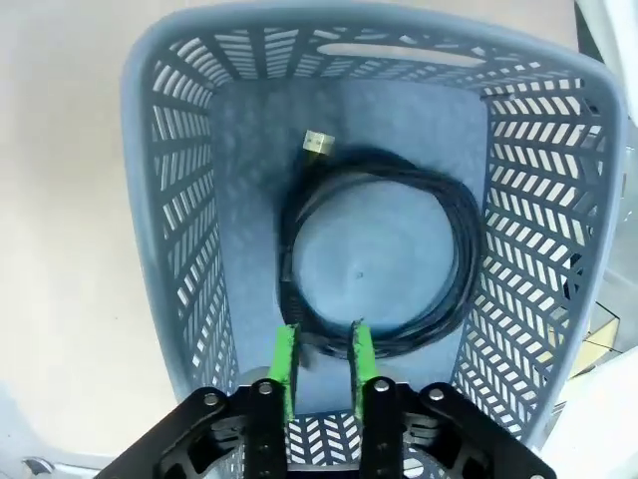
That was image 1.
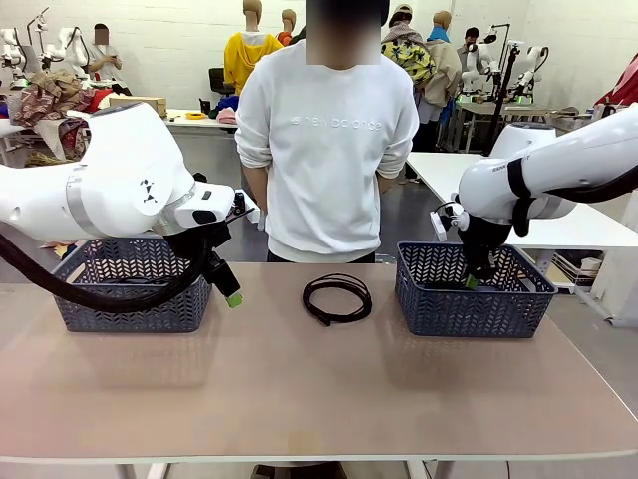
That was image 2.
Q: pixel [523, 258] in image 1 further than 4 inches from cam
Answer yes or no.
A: Yes
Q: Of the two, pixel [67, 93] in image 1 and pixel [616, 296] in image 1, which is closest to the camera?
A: Looks like pixel [67, 93] in image 1.
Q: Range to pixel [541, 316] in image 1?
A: About 7.8 inches.
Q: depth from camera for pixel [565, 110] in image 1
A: Around 6.4 inches.
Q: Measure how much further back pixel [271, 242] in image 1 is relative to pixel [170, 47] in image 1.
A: 6.0 inches, approximately.
